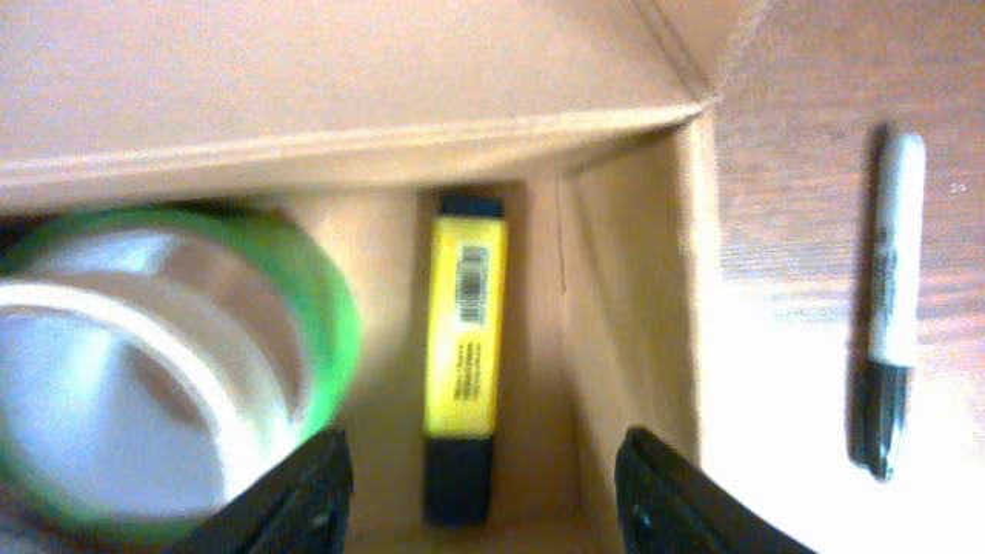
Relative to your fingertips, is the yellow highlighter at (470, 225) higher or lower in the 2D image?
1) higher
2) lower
1) higher
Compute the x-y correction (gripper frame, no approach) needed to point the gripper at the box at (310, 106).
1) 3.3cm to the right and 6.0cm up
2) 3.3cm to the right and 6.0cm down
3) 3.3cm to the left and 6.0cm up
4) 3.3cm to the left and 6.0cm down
3) 3.3cm to the left and 6.0cm up
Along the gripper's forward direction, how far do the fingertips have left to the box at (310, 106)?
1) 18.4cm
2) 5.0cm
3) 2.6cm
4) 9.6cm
3) 2.6cm
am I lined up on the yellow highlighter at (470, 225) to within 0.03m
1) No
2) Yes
2) Yes
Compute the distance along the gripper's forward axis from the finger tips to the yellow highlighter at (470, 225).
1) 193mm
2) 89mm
2) 89mm
